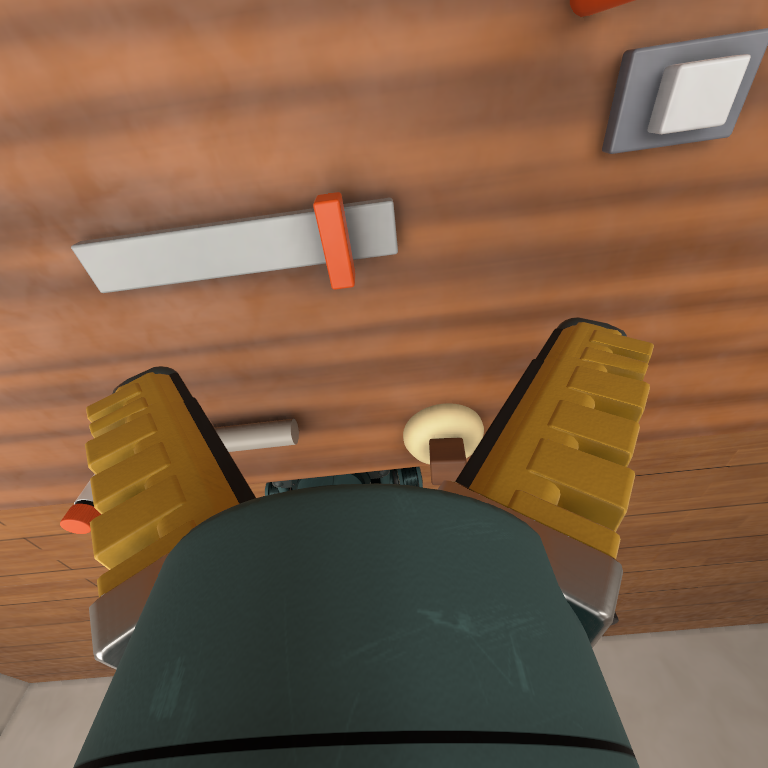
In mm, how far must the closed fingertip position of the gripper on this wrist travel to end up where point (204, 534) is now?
76

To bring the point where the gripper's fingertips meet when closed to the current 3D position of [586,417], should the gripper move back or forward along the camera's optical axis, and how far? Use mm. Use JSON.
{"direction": "back", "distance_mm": 46}

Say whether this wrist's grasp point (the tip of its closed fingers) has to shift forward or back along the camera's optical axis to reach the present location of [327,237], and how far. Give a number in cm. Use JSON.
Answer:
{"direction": "forward", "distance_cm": 10.4}

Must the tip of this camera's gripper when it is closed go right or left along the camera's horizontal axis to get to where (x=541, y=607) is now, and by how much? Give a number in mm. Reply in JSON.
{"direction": "right", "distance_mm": 24}

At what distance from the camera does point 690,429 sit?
402mm

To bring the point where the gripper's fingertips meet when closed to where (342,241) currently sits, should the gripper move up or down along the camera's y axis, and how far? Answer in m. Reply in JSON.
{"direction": "up", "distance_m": 0.088}

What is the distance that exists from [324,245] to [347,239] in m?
0.016

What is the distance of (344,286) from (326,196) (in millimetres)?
54

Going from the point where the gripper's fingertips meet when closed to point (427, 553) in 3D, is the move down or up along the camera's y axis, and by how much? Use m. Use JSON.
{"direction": "down", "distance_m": 0.020}

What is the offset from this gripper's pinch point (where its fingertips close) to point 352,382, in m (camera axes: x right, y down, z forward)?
(-0.024, -0.001, 0.223)

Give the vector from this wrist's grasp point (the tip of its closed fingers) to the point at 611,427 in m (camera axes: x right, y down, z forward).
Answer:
(0.049, 0.009, -0.049)

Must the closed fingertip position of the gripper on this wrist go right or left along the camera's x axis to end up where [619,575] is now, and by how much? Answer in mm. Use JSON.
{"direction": "right", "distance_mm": 37}

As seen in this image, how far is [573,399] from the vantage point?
77 mm

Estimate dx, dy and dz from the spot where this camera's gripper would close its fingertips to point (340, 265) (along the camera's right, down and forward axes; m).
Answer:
(-0.023, -0.076, 0.115)

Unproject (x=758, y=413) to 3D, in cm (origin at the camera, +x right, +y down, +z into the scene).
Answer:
(40.5, 3.2, 38.9)

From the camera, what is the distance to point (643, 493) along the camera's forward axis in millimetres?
1887

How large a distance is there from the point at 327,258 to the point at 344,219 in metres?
0.026

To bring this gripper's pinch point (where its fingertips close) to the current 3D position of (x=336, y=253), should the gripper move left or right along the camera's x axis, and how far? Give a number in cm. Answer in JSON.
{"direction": "left", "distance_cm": 2.5}

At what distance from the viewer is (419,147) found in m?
0.224

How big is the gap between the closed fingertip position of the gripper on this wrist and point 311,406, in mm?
250
